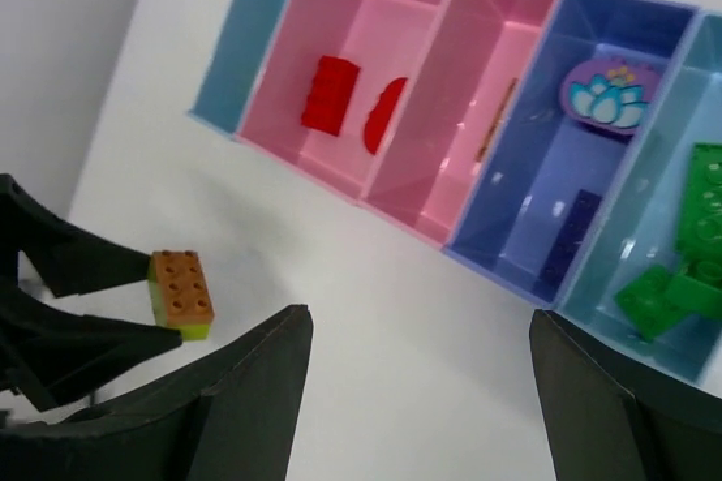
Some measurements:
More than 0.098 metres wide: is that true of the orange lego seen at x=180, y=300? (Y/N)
N
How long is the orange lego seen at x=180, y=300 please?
0.07 metres
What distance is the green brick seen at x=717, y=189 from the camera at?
0.28 metres
